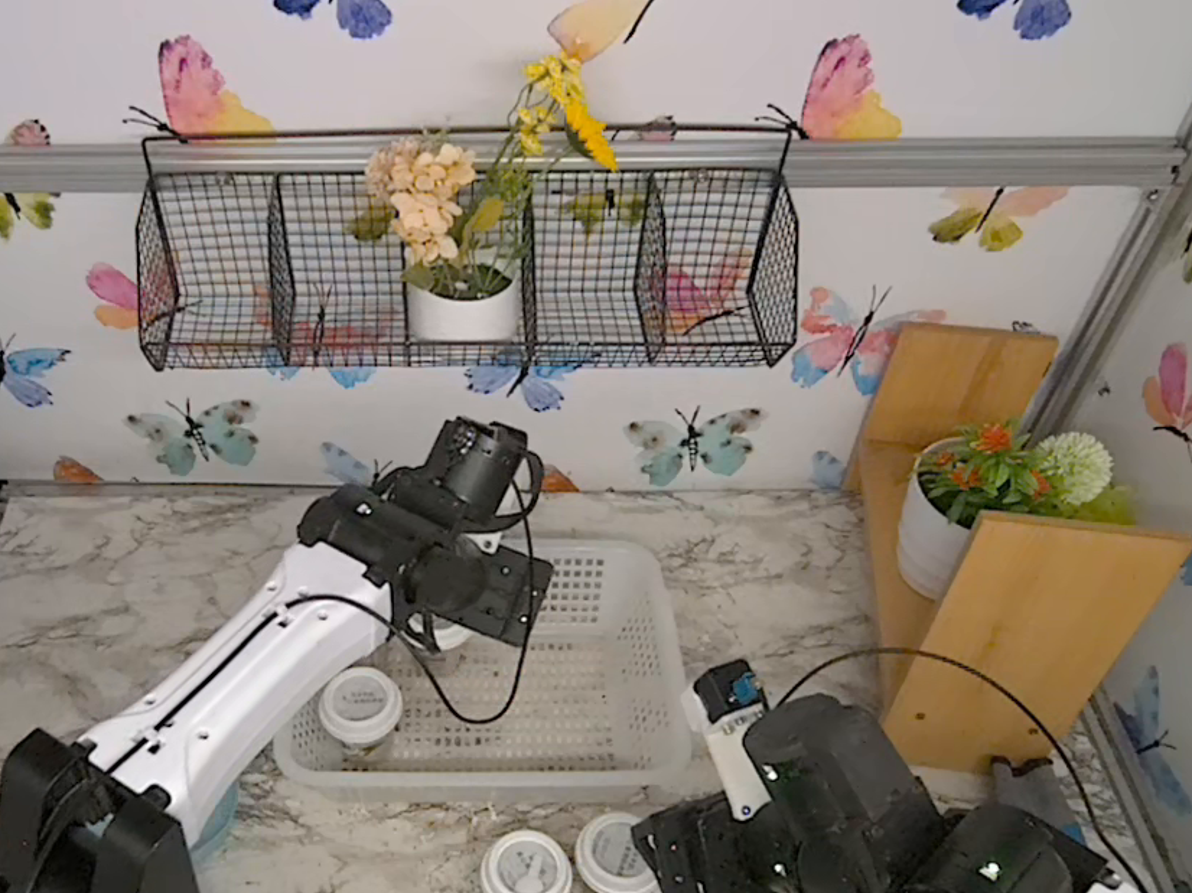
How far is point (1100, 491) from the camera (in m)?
0.940
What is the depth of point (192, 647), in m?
1.096
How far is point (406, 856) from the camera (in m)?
0.953
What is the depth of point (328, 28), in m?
0.887
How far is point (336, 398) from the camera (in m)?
1.175
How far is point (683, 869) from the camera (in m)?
0.682
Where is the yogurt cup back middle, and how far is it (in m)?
(523, 873), 0.871 m
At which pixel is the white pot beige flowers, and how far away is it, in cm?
(455, 214), 84.1 cm
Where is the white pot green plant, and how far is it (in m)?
(953, 479), 0.943 m
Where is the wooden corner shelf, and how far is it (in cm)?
(1031, 626), 85.8 cm
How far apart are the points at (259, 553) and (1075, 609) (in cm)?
76.9
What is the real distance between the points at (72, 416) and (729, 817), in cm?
85.6
